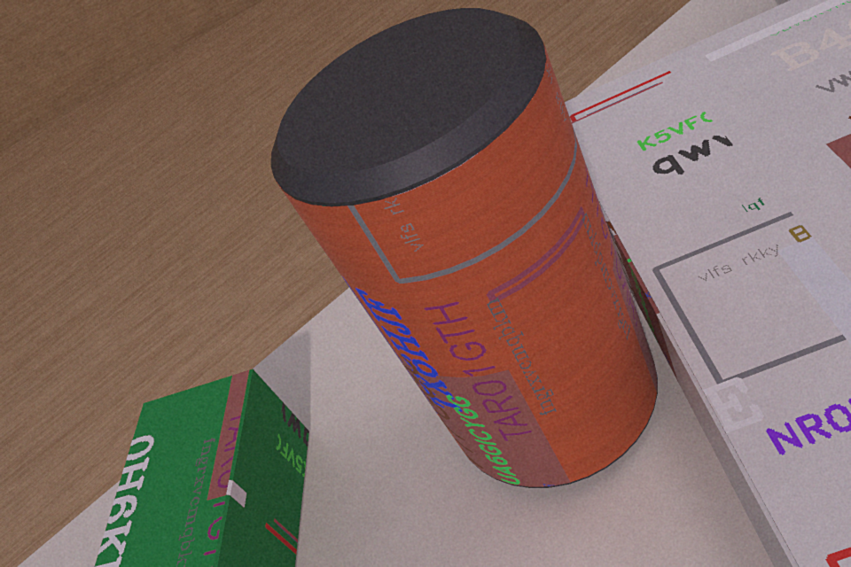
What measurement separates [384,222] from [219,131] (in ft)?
8.28

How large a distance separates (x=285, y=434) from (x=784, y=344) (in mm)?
158

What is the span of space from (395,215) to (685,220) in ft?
0.37

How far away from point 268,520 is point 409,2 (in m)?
2.60

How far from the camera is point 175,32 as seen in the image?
321.8 cm

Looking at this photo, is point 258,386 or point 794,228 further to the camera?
point 258,386

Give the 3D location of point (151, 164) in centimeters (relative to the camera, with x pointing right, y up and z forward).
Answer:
(-90.6, 39.4, 258.4)

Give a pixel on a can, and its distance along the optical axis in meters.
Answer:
[475, 240], 0.160 meters

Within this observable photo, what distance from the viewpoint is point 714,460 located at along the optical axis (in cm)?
21.4

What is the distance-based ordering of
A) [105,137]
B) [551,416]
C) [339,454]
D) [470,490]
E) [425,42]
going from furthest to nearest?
1. [105,137]
2. [339,454]
3. [470,490]
4. [551,416]
5. [425,42]

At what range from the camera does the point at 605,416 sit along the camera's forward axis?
20.9 cm

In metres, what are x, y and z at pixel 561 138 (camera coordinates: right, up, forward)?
(0.029, 0.031, 0.166)

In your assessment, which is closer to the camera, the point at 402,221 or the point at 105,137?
the point at 402,221

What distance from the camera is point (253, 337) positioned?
5.679 feet

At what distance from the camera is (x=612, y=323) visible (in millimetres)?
197

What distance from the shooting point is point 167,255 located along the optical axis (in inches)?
83.85

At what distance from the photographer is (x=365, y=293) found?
0.594 ft

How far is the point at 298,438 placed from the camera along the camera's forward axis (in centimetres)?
27.3
